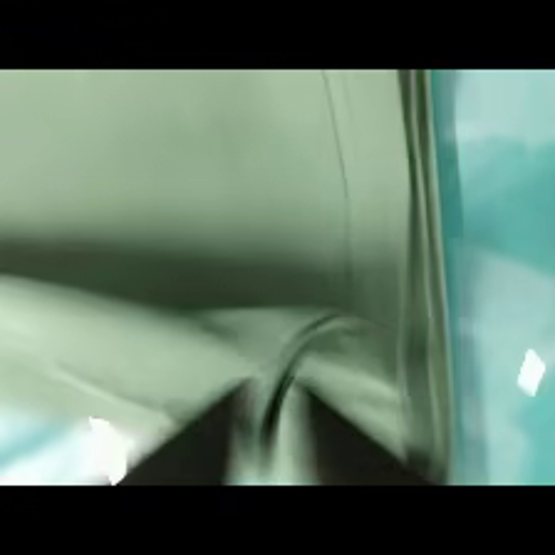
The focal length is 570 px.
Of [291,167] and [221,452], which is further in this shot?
[291,167]

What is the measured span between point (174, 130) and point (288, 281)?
68 mm

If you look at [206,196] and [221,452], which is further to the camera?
[206,196]

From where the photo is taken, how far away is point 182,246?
21.2 centimetres

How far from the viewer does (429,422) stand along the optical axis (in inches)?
8.88

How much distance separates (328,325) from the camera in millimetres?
215

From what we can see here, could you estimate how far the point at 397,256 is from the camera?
0.675ft

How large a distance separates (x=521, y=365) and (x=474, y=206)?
6.5cm

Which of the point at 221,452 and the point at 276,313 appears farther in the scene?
the point at 276,313

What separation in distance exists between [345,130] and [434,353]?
89mm

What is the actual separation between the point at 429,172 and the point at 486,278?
1.78 inches

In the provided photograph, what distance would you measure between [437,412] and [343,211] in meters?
0.09

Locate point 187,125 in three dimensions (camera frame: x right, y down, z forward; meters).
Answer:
(-0.019, -0.065, 0.202)

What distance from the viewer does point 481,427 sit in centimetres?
23.1

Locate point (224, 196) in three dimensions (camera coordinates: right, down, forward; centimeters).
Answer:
(-0.6, -4.1, 20.6)

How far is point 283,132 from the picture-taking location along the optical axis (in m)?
0.20

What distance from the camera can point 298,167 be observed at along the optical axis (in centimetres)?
20.1

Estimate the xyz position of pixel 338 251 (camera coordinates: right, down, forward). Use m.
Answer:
(0.035, -0.021, 0.207)

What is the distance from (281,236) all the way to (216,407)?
85 millimetres

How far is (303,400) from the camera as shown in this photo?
146 mm

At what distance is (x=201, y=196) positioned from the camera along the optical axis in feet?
0.68
